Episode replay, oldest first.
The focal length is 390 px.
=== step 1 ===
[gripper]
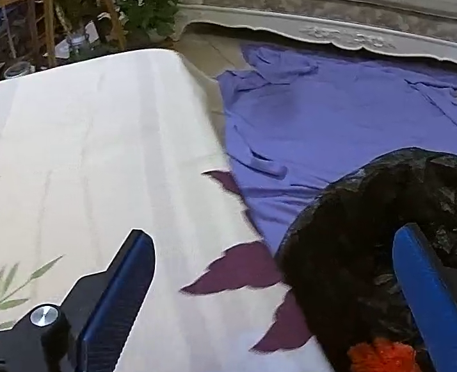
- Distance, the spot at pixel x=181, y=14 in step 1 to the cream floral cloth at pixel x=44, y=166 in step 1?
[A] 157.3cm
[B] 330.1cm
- A
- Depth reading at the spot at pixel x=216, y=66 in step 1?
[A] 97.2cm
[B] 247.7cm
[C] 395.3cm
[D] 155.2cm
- D
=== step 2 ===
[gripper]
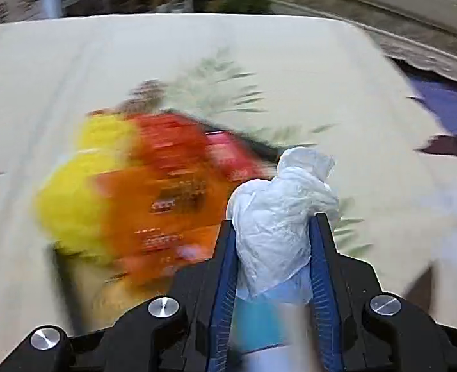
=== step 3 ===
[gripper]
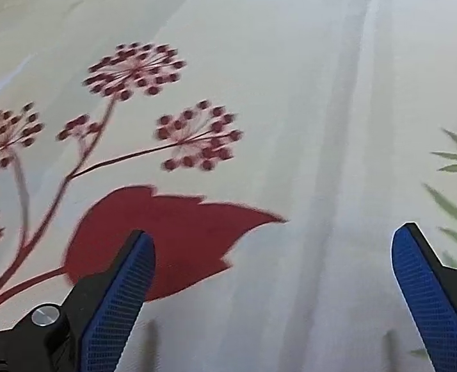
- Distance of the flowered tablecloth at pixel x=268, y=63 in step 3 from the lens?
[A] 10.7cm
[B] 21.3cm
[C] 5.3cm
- B
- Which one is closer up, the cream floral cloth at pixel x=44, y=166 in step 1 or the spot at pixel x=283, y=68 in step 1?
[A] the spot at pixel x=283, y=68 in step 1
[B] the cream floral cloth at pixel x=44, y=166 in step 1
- B
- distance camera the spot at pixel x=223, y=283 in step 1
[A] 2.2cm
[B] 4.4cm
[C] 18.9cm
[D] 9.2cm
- C
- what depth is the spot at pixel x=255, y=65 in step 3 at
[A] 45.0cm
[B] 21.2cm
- B
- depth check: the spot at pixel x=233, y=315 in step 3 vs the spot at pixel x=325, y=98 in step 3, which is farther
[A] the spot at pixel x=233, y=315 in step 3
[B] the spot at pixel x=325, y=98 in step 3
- B
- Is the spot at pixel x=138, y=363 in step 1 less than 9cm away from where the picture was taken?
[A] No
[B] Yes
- A
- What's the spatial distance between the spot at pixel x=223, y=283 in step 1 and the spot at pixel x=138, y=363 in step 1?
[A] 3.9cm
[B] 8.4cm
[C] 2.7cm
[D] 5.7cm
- D
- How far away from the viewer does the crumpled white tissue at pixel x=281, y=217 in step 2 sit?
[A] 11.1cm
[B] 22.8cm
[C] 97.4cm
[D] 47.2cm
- A
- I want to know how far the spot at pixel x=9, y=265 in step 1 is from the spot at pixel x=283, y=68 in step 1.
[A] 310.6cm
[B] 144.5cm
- B
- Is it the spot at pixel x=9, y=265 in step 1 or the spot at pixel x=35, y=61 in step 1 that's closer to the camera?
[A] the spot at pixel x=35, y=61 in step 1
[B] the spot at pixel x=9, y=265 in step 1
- B
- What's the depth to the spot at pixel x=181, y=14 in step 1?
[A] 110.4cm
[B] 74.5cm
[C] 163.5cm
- C
